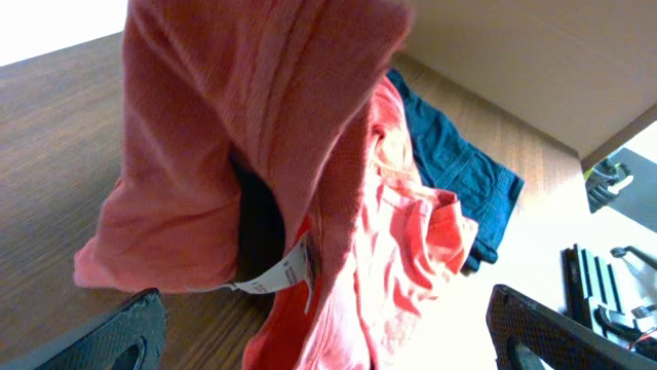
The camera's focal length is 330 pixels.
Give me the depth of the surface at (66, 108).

0.373 m.

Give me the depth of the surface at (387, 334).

0.320 m.

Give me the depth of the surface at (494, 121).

0.659 m.

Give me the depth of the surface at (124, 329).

0.076 m.

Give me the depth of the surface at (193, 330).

0.272 m.

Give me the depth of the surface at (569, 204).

0.564 m.

